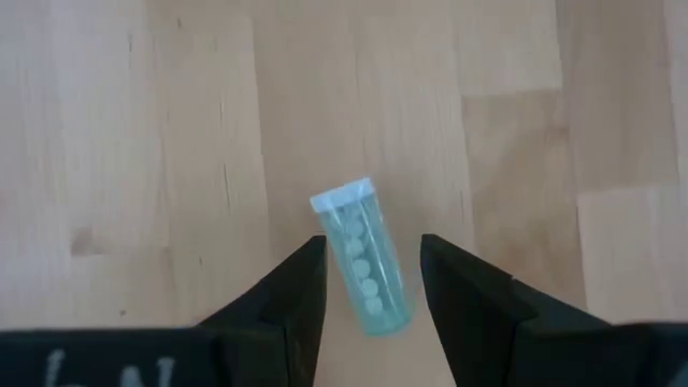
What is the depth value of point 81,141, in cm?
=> 16.3 centimeters
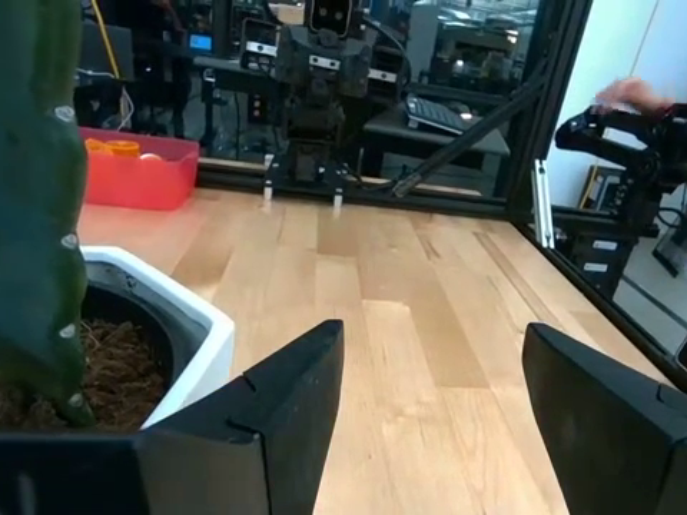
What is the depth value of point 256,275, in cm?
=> 50.2 centimeters
